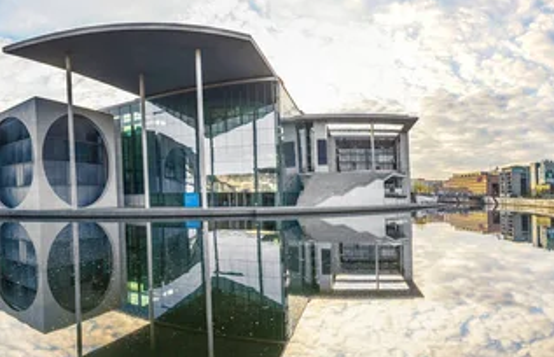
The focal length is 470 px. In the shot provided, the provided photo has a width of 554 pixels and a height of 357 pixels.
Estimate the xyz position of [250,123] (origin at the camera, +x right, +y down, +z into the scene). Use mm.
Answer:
(-2306, -4341, 38569)

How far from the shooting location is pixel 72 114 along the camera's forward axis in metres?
37.6

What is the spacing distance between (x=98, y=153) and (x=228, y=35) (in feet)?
65.3

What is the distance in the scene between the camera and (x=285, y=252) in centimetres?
1394

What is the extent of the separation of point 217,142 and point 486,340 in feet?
112

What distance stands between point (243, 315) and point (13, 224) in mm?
25860

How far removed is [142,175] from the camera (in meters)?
43.9

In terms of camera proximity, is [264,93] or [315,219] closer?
[315,219]

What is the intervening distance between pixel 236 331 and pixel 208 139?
34.3 m

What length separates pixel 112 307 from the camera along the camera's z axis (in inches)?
275

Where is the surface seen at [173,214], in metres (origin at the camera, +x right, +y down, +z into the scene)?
(-7.51, 2.57, 33.37)

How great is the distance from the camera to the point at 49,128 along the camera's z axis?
124 feet

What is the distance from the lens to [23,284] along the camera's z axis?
8566mm

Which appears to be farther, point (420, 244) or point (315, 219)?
point (315, 219)

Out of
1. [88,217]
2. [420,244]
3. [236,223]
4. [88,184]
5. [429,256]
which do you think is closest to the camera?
[429,256]

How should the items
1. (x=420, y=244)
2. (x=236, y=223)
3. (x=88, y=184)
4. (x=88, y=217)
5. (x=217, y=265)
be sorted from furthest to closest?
(x=88, y=184) → (x=88, y=217) → (x=236, y=223) → (x=420, y=244) → (x=217, y=265)

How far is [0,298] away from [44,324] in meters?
2.10

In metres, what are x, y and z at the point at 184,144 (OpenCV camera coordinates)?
(-8.07, -2.93, 40.27)

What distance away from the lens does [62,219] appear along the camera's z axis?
31.8 metres

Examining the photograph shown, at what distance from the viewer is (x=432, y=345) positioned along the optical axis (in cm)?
560

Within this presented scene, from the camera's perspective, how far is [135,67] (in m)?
35.8

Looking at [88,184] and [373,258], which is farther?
[88,184]

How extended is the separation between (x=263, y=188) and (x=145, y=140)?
10588mm
